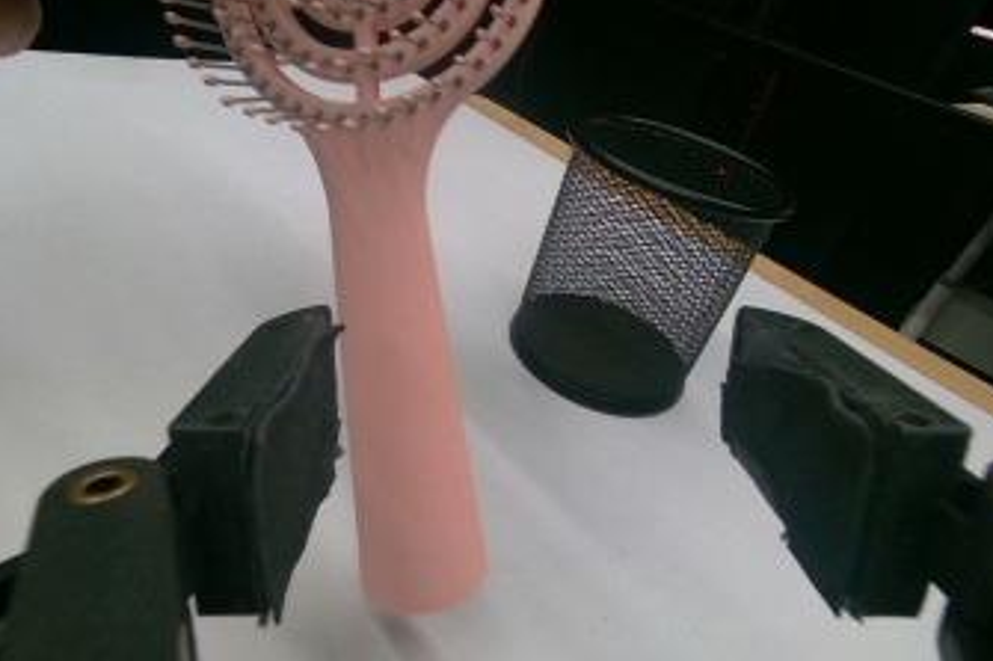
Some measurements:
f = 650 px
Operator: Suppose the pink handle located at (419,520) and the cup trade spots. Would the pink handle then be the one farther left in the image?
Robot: no
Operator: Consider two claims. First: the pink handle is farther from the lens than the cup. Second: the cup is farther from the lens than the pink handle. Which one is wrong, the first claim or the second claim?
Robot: the first claim
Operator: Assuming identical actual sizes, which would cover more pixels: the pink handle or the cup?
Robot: the pink handle
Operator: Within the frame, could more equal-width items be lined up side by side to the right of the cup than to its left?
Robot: no
